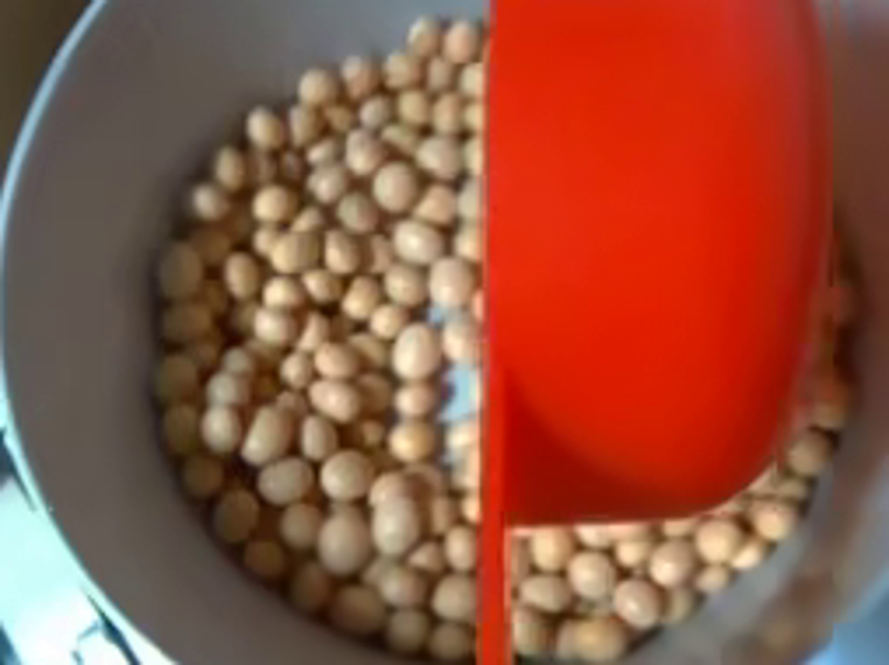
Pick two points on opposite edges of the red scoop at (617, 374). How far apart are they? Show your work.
Real span ≈ 2.8 cm
Edges: (479, 374), (805, 376)
Span in pixels = √((805 − 479)² + (376 − 374)²) = 326 px
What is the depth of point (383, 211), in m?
0.168
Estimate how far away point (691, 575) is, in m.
0.152
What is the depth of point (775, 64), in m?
0.091
